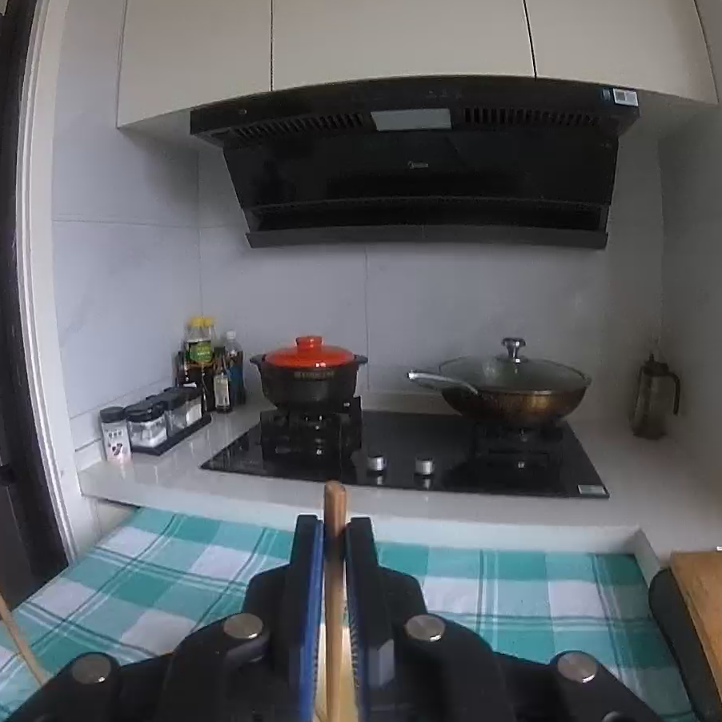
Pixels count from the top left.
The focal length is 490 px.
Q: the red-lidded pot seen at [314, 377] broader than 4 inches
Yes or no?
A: yes
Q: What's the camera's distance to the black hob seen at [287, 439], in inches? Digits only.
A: 40.4
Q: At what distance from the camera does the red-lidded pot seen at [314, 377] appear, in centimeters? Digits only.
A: 98.9
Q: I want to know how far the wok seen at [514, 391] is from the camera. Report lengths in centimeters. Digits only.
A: 82.0
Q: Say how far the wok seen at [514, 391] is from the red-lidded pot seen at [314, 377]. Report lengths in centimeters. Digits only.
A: 39.3
